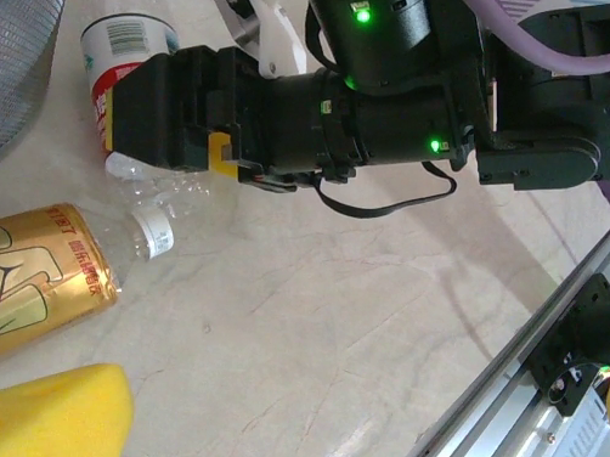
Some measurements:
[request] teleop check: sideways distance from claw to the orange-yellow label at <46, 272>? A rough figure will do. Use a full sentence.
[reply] To line the gripper up with the orange-yellow label at <46, 272>, it needs to move 15 cm to the left.
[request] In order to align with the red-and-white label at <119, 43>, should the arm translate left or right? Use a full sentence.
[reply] To line up with the red-and-white label at <119, 43>, the gripper must shift left.
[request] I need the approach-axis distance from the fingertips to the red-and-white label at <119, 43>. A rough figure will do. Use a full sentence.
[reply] In the pointing direction, the distance still to close between the jaws and the red-and-white label at <119, 43> is 24 cm.
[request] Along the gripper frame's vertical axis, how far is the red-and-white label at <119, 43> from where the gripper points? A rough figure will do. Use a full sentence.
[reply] In the gripper's own frame, the vertical correction needed to align with the red-and-white label at <119, 43> is 4 cm up.
